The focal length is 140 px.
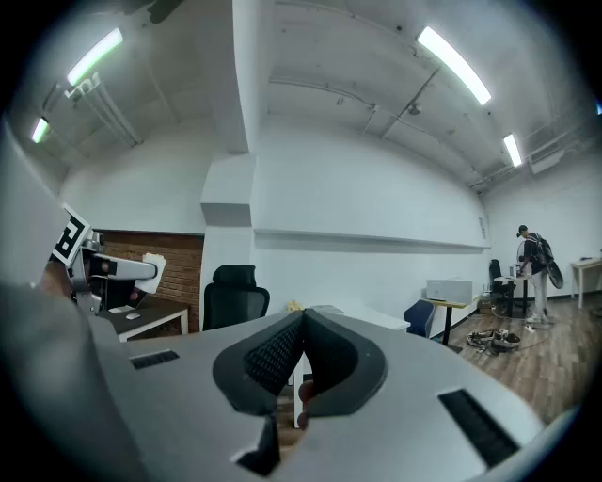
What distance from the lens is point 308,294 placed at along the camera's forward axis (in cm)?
126.7

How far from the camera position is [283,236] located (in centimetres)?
132.9

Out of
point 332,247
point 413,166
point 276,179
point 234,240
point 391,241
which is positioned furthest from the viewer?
point 413,166

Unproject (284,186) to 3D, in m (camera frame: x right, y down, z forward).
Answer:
(-0.167, -0.500, 1.267)

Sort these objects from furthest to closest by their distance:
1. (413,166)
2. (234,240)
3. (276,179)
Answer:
1. (413,166)
2. (276,179)
3. (234,240)

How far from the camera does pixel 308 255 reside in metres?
1.336

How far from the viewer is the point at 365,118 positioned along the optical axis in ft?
4.808

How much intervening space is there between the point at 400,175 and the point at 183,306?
2.901 metres

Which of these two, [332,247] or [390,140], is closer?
[332,247]

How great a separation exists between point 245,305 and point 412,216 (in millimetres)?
1972

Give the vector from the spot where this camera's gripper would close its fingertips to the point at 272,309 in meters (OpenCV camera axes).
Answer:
(-0.264, 0.562, 1.083)

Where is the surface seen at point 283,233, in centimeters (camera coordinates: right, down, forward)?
(-17.7, -6.3, 131.9)

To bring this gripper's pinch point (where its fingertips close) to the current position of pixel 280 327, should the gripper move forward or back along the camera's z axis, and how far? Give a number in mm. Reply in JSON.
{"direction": "back", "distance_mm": 25}

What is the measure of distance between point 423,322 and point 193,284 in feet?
6.878

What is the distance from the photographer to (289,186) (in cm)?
127.4

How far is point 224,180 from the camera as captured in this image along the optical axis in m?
1.004

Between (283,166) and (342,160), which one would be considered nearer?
(283,166)

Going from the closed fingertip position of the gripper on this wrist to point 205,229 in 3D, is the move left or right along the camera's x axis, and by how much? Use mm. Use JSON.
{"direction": "left", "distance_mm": 807}

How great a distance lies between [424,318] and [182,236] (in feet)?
7.740

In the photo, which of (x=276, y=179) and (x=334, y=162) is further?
(x=334, y=162)

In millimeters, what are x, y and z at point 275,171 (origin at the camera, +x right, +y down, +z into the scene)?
(-265, -667, 1285)

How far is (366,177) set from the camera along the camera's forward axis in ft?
4.794

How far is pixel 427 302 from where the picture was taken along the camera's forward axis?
100.5 cm

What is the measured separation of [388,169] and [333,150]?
2.502 feet

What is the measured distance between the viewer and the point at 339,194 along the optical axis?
1345mm

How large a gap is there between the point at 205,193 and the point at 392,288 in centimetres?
206.3

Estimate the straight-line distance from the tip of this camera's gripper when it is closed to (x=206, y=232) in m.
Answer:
1.237
